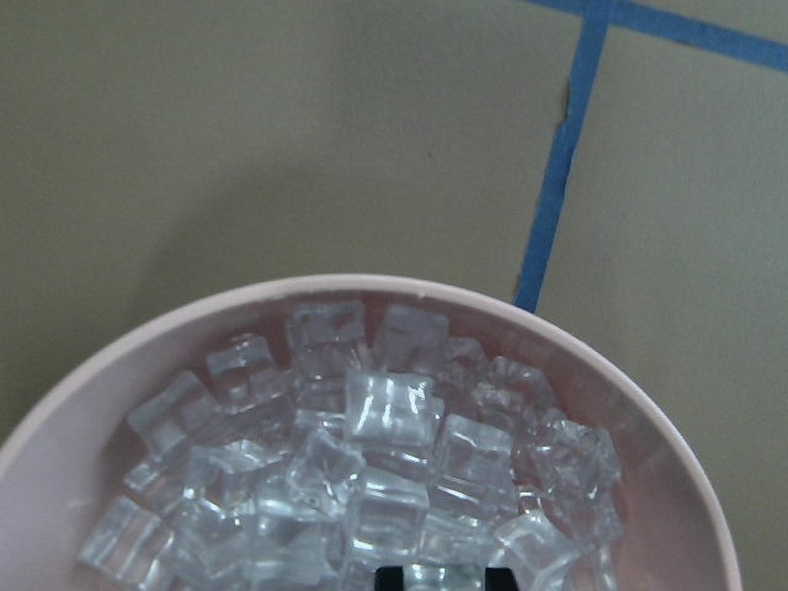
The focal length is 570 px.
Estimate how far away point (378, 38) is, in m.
0.22
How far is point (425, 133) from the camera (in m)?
0.22
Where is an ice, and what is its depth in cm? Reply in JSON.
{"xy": [129, 544], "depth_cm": 18.6}
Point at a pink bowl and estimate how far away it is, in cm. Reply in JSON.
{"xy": [67, 458], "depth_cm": 15.6}
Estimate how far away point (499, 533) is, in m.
0.18
